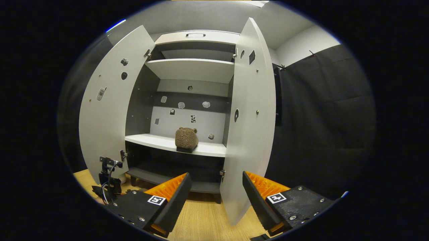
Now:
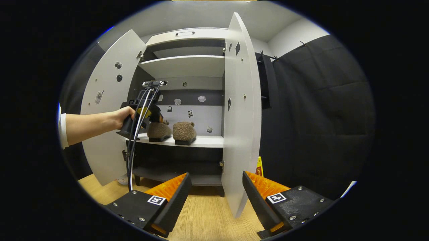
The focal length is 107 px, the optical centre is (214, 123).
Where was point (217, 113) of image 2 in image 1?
[220, 120]
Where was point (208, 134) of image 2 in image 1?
[210, 141]
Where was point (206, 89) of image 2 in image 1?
[211, 94]
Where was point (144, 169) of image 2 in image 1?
[141, 170]
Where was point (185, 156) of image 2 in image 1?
[185, 162]
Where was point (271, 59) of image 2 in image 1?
[278, 68]
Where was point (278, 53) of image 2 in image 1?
[285, 62]
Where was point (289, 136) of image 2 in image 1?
[289, 147]
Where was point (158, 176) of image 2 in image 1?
[155, 179]
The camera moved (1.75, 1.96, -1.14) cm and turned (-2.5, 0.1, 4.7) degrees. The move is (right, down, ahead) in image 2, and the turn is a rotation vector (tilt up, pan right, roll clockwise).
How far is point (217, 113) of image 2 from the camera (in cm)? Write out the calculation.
Same point in image 1: (220, 120)
Lens distortion: small
Corrected for the turn = (220, 120) rotated by (2.5, -0.1, -4.7) degrees = (219, 115)
Disparity in x = 219 − 217 = 2 px, too small to triangulate
Estimated depth ≈ 72.4 cm
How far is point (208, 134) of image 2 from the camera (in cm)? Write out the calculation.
Same point in image 1: (210, 141)
Lens distortion: small
Corrected for the turn = (210, 141) rotated by (2.5, -0.1, -4.7) degrees = (211, 137)
Disparity in x = 211 − 208 = 3 px, too small to triangulate
Estimated depth ≈ 72.5 cm
